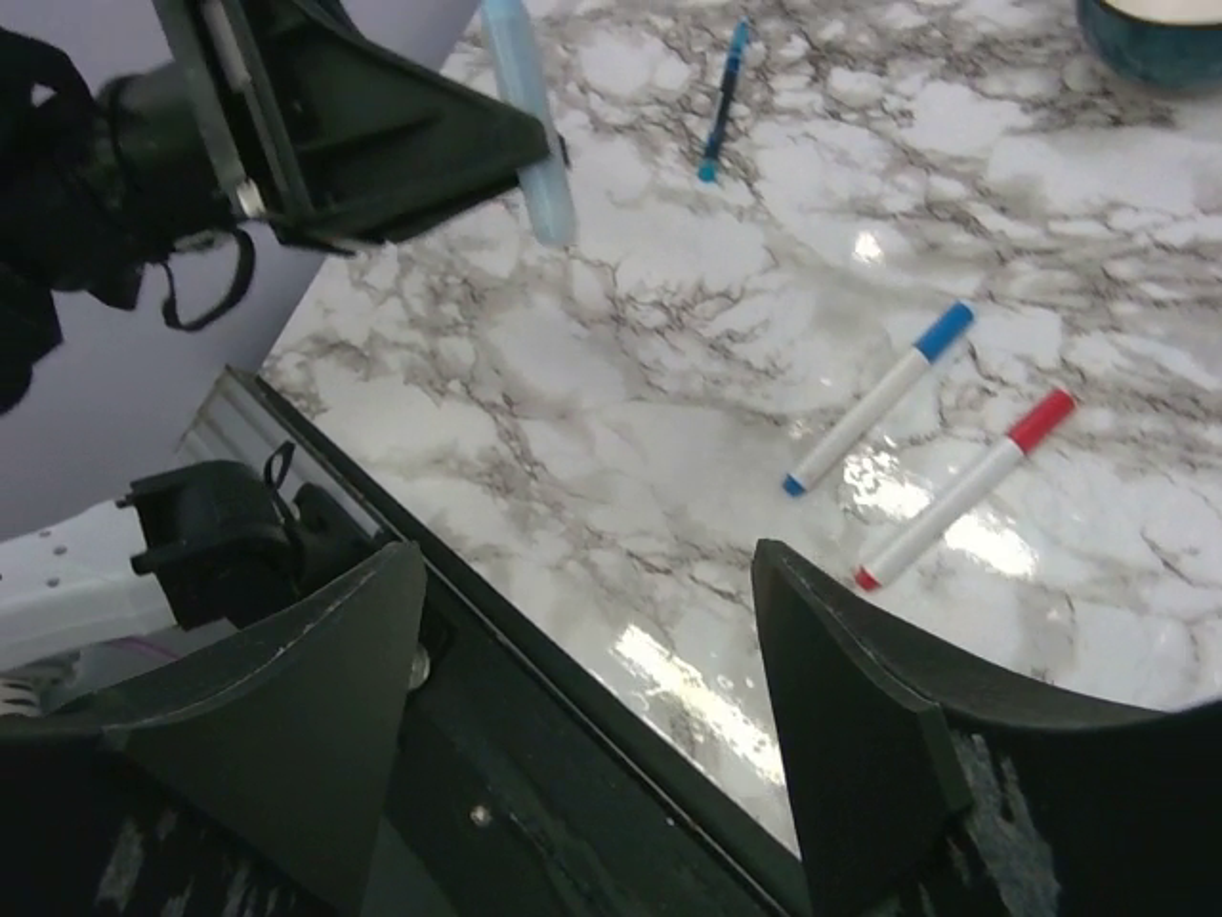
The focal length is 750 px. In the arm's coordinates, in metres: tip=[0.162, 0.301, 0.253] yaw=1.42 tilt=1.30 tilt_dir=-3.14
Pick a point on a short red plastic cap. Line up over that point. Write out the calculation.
Short red plastic cap: at (1058, 402)
Spot straight below the gripper: (866, 673)
Offset right in the image ≈ 0.101 m
Offset up in the image ≈ 0.107 m
Image right, in the arm's axes = (cos(yaw), sin(yaw)) = (cos(1.42), sin(1.42)) = (0.150, 0.989)
Image up, in the arm's axes = (-sin(yaw), cos(yaw)) = (-0.989, 0.150)
Move = offset right × image right + offset up × image up = 0.101 × (0.150, 0.989) + 0.107 × (-0.989, 0.150) = (-0.091, 0.116) m
Target = tip + move = (0.162, 0.301) + (-0.091, 0.116) = (0.071, 0.417) m
Distance to move = √((-0.091)² + 0.116²) = 0.147 m
Already lined up (within 0.02 m)? 0.147 ≥ 0.02, so no
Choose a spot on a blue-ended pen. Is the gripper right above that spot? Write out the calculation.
Blue-ended pen: at (944, 333)
Spot straight below the gripper: (866, 673)
Offset right in the image ≈ 0.062 m
Offset up in the image ≈ 0.153 m
Image right, in the arm's axes = (cos(yaw), sin(yaw)) = (cos(1.42), sin(1.42)) = (0.150, 0.989)
Image up, in the arm's axes = (-sin(yaw), cos(yaw)) = (-0.989, 0.150)
Move = offset right × image right + offset up × image up = 0.062 × (0.150, 0.989) + 0.153 × (-0.989, 0.150) = (-0.142, 0.084) m
Target = tip + move = (0.162, 0.301) + (-0.142, 0.084) = (0.020, 0.385) m
Distance to move = √((-0.142)² + 0.084²) = 0.165 m
Lined up (within 0.02 m)? 0.165 ≥ 0.02, so no
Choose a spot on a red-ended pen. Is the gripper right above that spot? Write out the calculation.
Red-ended pen: at (986, 472)
Spot straight below the gripper: (866, 673)
Offset right in the image ≈ 0.067 m
Offset up in the image ≈ 0.081 m
Image right, in the arm's axes = (cos(yaw), sin(yaw)) = (cos(1.42), sin(1.42)) = (0.150, 0.989)
Image up, in the arm's axes = (-sin(yaw), cos(yaw)) = (-0.989, 0.150)
Move = offset right × image right + offset up × image up = 0.067 × (0.150, 0.989) + 0.081 × (-0.989, 0.150) = (-0.070, 0.078) m
Target = tip + move = (0.162, 0.301) + (-0.070, 0.078) = (0.092, 0.379) m
Distance to move = √((-0.070)² + 0.078²) = 0.105 m
Lined up (within 0.02 m)? 0.105 ≥ 0.02, so no
